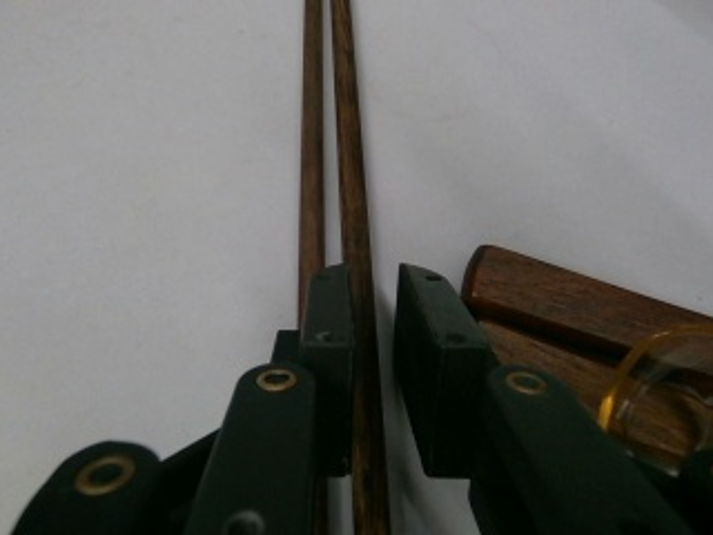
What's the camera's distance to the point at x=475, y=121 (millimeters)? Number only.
134
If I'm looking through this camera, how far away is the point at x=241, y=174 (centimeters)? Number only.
13.2
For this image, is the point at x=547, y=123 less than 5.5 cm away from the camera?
No.
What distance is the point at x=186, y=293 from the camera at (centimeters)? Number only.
12.1
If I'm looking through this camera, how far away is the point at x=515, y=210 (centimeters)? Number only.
12.5
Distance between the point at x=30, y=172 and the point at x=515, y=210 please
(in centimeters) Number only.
13.7
